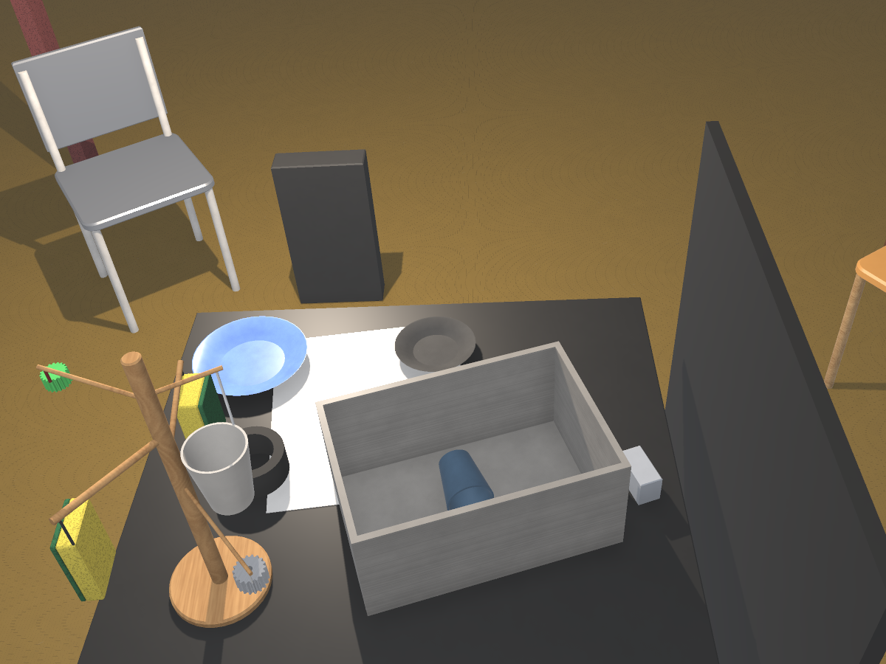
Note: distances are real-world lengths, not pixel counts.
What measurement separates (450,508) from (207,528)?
350mm

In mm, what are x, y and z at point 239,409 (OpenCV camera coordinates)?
(-350, 133, 1570)

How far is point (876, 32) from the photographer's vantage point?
14.710 feet

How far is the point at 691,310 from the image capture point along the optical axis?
64.70 inches

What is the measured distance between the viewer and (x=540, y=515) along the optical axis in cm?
121.8

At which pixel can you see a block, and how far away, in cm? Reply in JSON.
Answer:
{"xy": [643, 476], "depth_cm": 134.5}

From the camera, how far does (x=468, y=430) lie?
1.45m

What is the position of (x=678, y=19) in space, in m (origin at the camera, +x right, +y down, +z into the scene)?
(1.227, -1.626, 4.738)

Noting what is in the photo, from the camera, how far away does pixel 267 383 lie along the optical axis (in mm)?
1599

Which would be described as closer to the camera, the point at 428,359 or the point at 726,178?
the point at 726,178

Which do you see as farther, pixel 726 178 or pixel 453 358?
pixel 453 358

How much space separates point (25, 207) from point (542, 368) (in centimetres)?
310.5

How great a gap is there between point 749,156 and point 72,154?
2.78m

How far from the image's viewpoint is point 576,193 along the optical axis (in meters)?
3.61

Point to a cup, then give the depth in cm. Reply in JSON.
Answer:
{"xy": [218, 454], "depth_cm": 115.7}

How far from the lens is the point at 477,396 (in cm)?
140.7

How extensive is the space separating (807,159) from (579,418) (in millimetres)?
2782

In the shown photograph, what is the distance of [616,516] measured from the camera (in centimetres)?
127.1
